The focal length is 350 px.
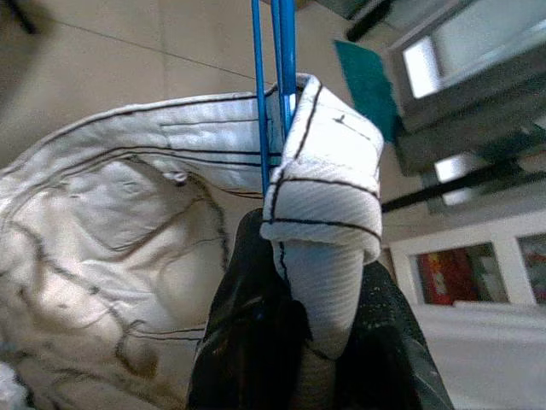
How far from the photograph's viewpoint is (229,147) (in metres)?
0.113

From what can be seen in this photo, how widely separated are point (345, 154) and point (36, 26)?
3.661 feet

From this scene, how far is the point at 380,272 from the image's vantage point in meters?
0.066

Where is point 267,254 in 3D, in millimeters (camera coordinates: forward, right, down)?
(63, -1, 10)

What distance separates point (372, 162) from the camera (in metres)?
0.064

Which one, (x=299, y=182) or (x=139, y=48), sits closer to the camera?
(x=299, y=182)

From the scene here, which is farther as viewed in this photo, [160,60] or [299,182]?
[160,60]

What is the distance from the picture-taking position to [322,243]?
0.056 m

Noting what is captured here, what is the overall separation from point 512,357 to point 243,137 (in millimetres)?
574

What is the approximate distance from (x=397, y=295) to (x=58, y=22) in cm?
113.9

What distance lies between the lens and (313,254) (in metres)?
0.056

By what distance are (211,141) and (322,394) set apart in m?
0.084

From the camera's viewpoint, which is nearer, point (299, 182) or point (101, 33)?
point (299, 182)

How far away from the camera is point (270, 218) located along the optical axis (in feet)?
0.192

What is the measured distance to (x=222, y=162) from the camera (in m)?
0.118

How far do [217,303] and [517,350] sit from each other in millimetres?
594

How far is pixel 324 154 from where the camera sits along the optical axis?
6.1cm

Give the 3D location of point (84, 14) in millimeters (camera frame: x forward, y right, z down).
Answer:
(953, -515, -505)

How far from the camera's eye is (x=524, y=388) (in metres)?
0.452

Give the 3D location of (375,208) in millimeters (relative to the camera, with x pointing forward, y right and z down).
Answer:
(58, 17, 2)

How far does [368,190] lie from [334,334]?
24 mm
